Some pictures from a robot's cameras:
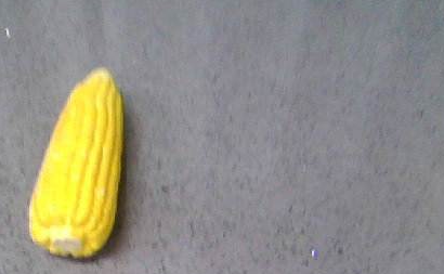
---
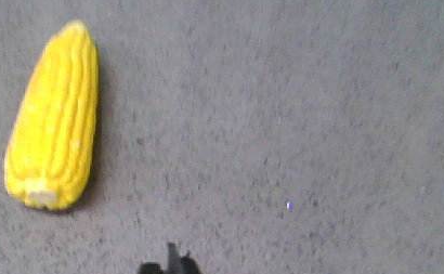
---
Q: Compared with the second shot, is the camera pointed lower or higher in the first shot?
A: higher
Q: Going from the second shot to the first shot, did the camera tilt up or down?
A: up
